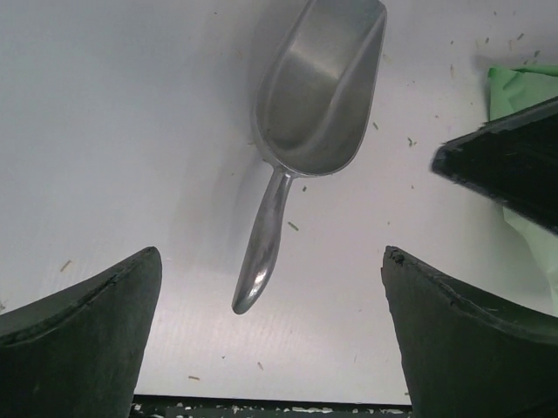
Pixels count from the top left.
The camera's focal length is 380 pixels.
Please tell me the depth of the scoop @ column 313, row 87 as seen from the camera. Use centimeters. 28
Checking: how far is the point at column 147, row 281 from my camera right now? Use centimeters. 13
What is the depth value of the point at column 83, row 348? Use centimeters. 9
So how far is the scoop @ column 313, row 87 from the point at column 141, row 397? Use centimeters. 25
